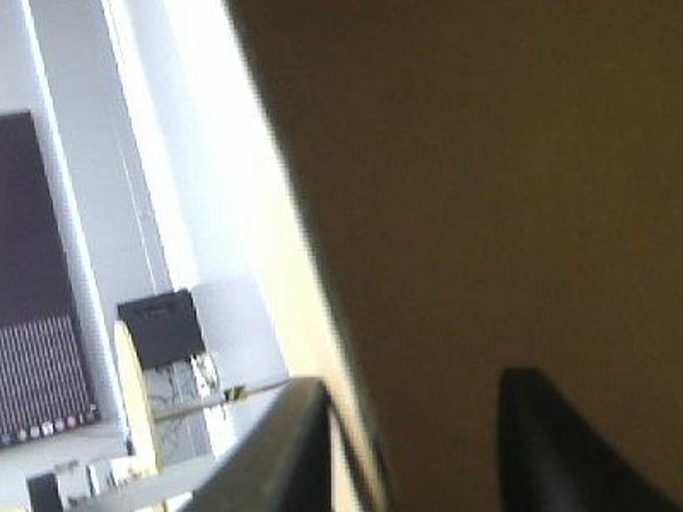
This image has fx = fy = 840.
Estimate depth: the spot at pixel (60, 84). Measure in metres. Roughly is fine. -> 4.4
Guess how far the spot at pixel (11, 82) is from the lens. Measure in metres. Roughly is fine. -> 4.3
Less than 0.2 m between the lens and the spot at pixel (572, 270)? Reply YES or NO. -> YES
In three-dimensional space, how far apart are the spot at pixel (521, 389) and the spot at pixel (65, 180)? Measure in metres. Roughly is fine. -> 4.4
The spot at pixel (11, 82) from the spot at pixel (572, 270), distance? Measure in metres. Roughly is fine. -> 4.5
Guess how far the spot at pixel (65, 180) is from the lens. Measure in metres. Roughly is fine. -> 4.3
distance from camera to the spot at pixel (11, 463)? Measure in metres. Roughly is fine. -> 4.0
